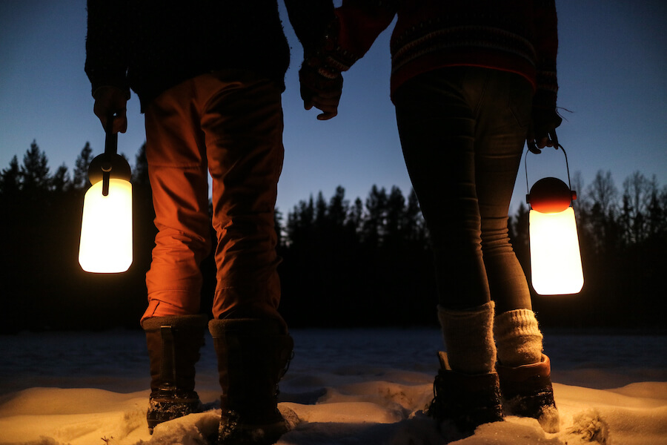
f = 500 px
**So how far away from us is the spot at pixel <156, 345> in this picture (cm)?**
Estimated at 142 cm.

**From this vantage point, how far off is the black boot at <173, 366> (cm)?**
It's about 141 cm away.

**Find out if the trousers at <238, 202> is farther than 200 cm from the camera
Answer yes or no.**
no

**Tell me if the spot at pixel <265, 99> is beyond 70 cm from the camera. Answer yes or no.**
yes

